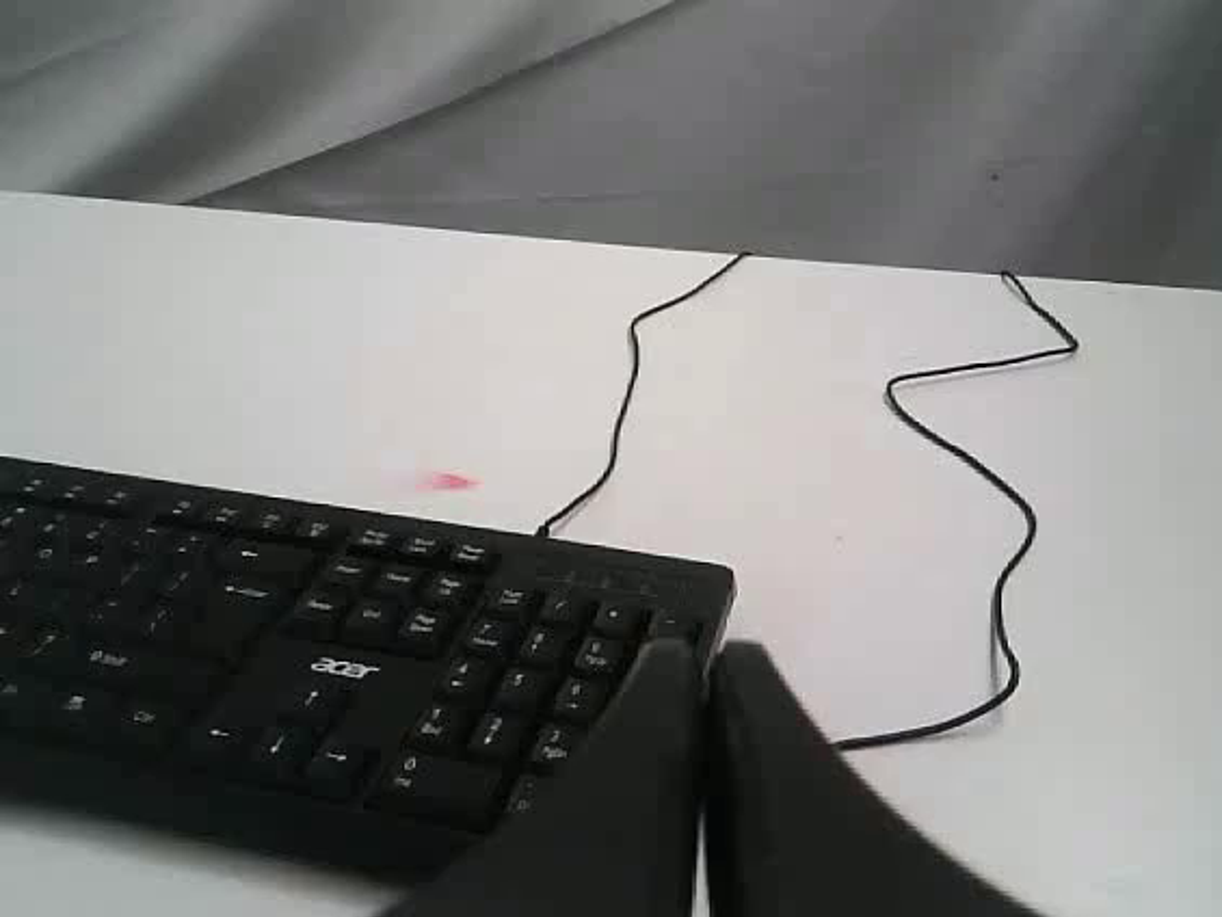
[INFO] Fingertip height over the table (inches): 6.6
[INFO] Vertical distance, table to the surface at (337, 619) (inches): 1.2
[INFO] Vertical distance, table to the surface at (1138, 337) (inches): 0.0
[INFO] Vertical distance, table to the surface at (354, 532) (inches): 1.2
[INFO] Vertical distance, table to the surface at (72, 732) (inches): 1.0
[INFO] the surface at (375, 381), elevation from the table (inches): 0.0
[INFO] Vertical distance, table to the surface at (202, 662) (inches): 1.1
